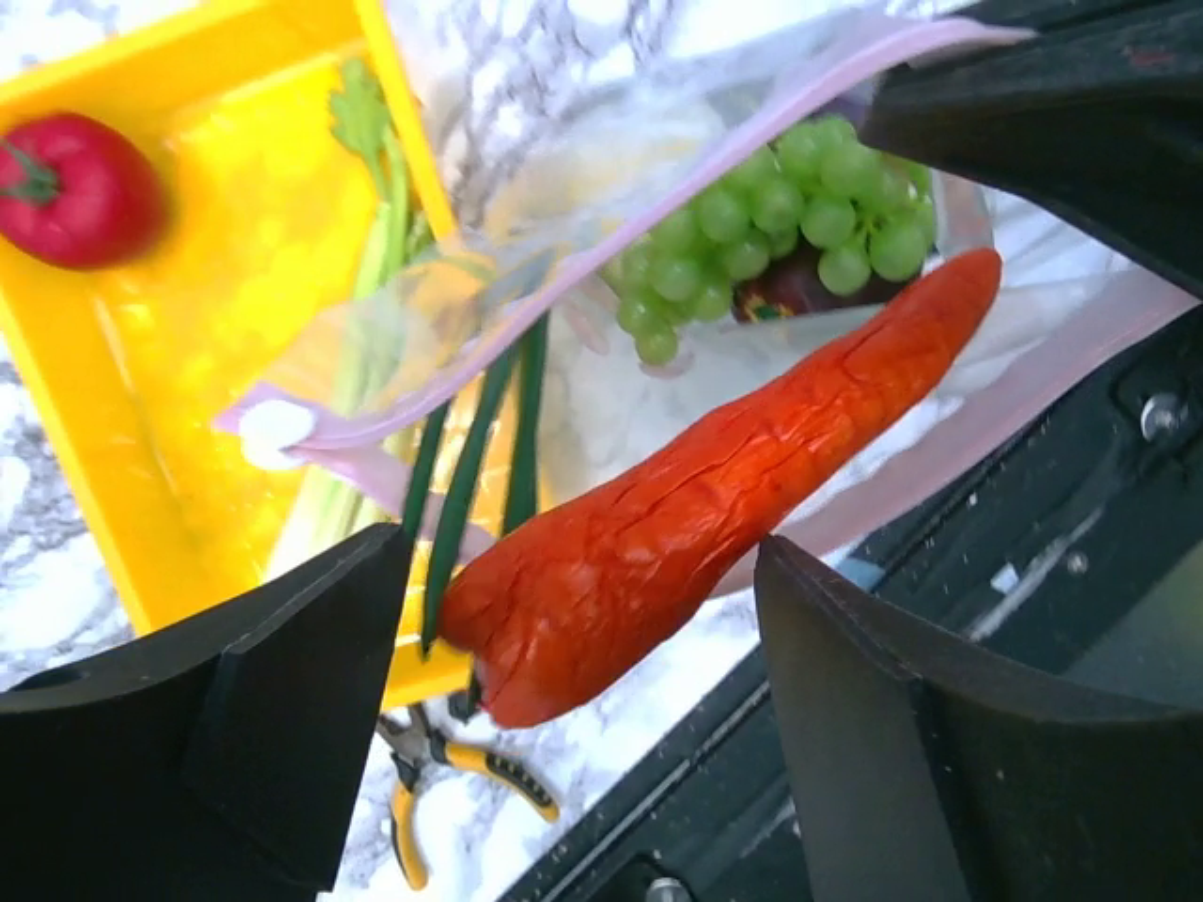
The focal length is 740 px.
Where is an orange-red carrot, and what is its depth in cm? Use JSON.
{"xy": [591, 583], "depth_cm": 13.0}
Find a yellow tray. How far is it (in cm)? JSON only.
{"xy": [136, 352], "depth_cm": 44.2}
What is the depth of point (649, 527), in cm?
13.4
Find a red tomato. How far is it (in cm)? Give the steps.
Position in the image: (81, 192)
Opposite edges: (84, 117), (84, 269)
Size in pixels = 269 − 117 = 152 px
Actual size ≈ 7.6 cm
Distance from the camera = focal length × actual size ÷ size in pixels = 740 × 7.6 ÷ 152 = 37.0 cm
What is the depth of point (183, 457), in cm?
45.1
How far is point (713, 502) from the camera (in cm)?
13.7
